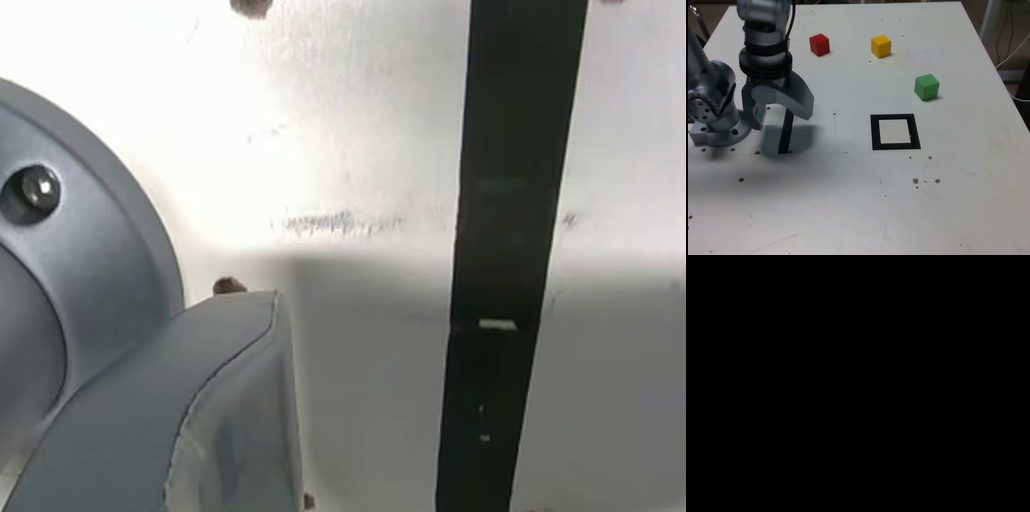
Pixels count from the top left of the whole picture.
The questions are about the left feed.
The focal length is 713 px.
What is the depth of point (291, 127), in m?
0.145
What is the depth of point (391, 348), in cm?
17.1
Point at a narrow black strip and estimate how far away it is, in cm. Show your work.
Location: (504, 236)
Edges: (457, 218), (555, 232)
Span in pixels = √((555 − 457)² + (232 − 218)²) = 99 px
Physical span ≈ 2.0 cm
Distance from the camera = focal length × physical span ÷ span in pixels = 713 × 2.0 ÷ 99 = 14.4 cm
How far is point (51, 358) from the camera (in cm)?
15.7
